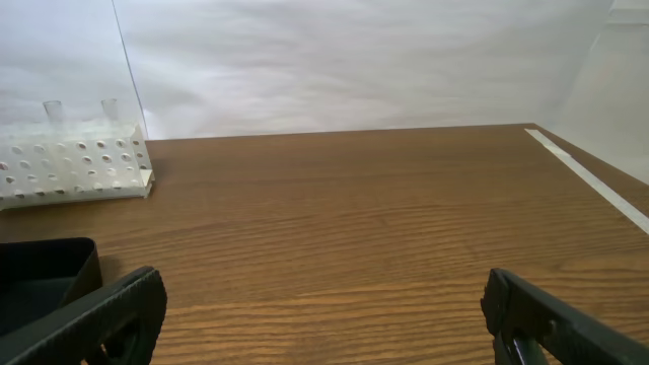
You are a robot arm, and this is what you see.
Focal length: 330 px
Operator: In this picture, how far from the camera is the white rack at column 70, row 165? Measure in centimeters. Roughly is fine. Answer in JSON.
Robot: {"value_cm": 41}
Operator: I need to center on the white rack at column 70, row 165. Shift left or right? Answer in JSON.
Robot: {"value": "left"}
